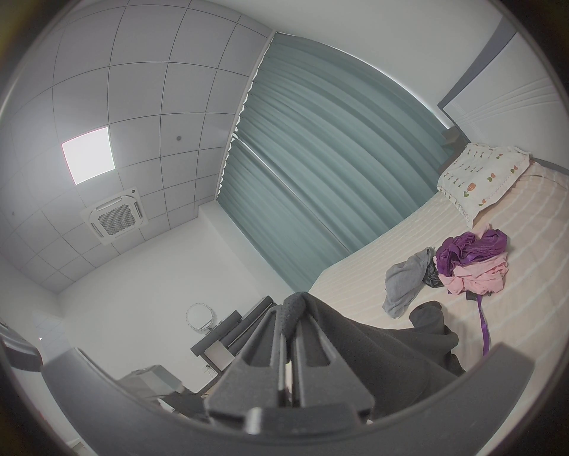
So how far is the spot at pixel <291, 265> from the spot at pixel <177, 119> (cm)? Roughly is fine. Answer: 281
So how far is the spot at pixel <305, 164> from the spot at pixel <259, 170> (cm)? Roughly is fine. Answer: 80
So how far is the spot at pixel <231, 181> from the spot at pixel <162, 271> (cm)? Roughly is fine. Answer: 219
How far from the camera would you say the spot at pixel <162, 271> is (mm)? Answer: 2416
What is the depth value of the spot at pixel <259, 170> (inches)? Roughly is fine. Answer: 88
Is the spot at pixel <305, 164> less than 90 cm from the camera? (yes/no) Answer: no
